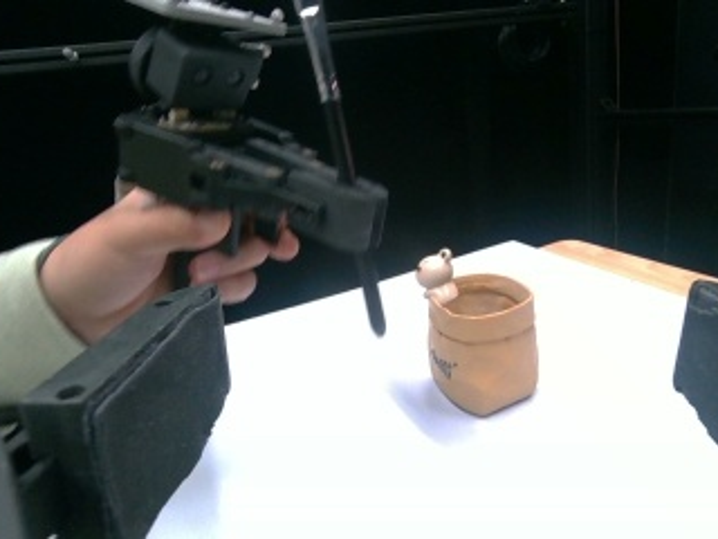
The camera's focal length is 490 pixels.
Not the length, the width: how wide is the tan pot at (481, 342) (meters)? About 0.074 meters.
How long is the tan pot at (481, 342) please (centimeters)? About 10.5 centimeters.
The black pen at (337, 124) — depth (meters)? About 0.198 meters.
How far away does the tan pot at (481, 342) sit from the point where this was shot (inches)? About 12.3 inches.
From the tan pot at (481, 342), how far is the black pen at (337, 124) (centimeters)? About 17.4 centimeters.
